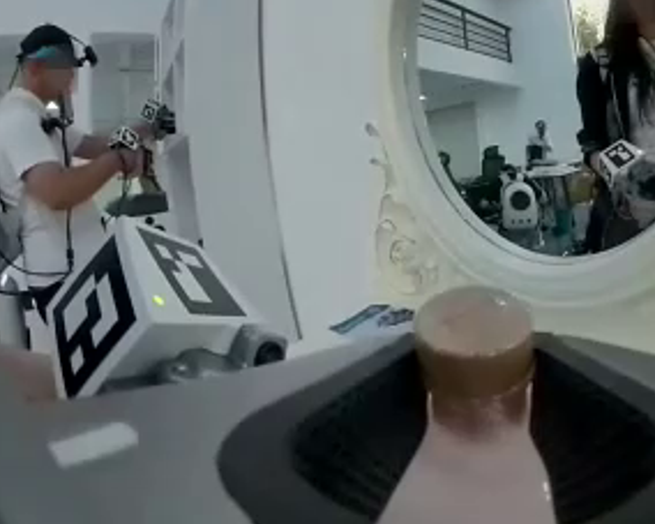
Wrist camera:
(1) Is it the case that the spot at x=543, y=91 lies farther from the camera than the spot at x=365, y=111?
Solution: no
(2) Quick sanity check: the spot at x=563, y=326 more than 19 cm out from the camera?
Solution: yes
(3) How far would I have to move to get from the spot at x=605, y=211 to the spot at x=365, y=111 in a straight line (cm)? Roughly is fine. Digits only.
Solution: 46
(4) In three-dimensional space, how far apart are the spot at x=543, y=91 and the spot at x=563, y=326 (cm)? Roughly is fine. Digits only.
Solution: 31
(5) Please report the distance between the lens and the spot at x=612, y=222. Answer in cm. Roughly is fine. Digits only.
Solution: 31
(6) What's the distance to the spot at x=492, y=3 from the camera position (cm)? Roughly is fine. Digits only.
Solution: 35
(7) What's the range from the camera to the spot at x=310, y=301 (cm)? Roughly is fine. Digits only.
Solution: 117
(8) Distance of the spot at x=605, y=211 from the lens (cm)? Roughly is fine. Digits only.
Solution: 32
